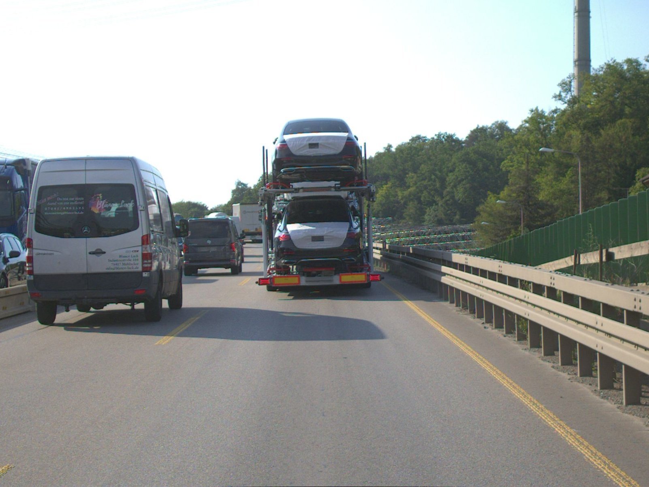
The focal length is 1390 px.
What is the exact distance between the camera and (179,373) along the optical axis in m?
14.3

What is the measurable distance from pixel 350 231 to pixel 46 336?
9.79m

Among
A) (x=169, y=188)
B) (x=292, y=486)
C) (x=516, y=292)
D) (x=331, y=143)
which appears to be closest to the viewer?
(x=292, y=486)

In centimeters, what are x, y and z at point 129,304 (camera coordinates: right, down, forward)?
(-307, 95, 2188)

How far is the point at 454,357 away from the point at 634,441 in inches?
229

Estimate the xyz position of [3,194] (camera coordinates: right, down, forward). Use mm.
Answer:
(-10359, -1582, 44970)

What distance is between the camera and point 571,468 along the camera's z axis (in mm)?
8605

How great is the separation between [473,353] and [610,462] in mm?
7012

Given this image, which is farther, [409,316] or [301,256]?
[301,256]

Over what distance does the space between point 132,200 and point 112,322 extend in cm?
256

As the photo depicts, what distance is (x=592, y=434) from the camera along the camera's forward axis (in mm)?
9971

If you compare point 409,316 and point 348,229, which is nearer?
point 409,316

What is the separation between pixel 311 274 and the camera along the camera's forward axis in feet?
94.0

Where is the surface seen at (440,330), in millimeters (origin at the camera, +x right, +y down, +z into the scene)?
(1606, 1193, 19230)

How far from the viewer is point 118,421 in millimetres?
10789

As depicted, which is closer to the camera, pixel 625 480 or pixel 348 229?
pixel 625 480

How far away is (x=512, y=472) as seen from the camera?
27.8ft

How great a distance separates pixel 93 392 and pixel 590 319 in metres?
4.58

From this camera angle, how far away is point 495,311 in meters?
21.1

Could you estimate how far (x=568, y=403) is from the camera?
11.6 meters

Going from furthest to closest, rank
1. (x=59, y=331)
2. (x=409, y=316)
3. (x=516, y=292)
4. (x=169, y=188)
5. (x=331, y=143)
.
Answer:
(x=331, y=143)
(x=169, y=188)
(x=409, y=316)
(x=59, y=331)
(x=516, y=292)

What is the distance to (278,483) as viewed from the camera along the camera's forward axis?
8146mm

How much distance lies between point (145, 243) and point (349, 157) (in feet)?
26.2
